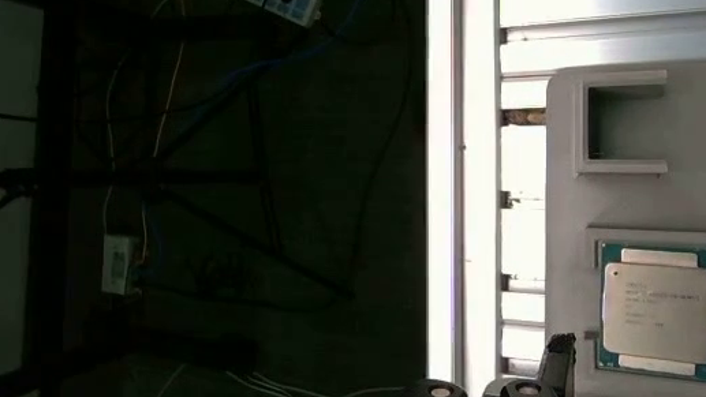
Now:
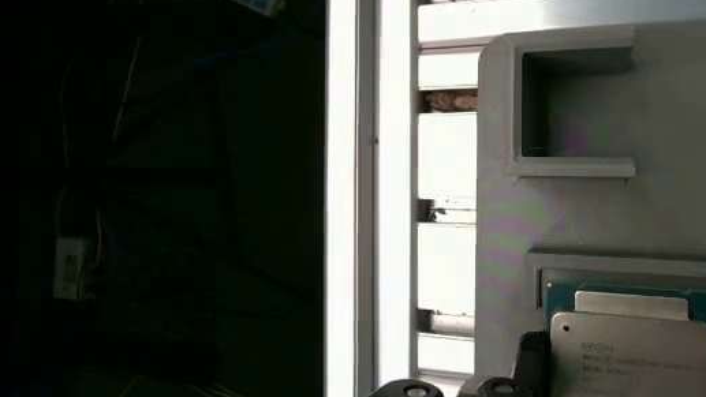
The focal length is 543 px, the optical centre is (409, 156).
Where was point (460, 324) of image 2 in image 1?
[533, 285]
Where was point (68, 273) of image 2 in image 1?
[116, 269]
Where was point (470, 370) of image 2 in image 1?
[541, 319]
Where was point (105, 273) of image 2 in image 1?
[151, 269]
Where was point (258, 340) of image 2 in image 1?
[297, 332]
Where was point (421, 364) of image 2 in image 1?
[504, 316]
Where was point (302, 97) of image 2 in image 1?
[337, 102]
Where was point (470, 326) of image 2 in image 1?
[541, 286]
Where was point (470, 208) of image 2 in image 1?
[539, 197]
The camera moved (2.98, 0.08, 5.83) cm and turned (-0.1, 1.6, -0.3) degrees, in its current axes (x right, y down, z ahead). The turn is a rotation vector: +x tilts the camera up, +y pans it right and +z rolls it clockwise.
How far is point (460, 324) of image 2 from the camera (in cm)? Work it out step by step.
Match in image 1: (533, 285)
Lens distortion: small
With the camera's turn undone = (533, 285) rotated by (0.1, -1.6, 0.3) degrees = (516, 284)
Disparity in x = 516 - 460 = 56 px
Pixels from centre = 516 - 409 = 107 px
Depth = (focal length * move right - pixels from centre * move ahead) / disparity = (543 * 2.98 - 107 * 5.83) / 56 = (1618.14 - 623.81) / 56 = 994.33 / 56 = 17.8 cm
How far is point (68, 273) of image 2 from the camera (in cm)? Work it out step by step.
Match in image 1: (116, 269)
Lens distortion: small
With the camera's turn undone = (116, 269) rotated by (0.1, -1.6, 0.3) degrees = (96, 268)
Disparity in x = 96 - 68 = 28 px
Pixels from centre = 96 - 409 = -313 px
Depth = (focal length * move right - pixels from centre * move ahead) / disparity = (543 * 2.98 - (-313) * 5.83) / 28 = (1618.14 - (-1824.79)) / 28 = 3442.93 / 28 = 123.0 cm
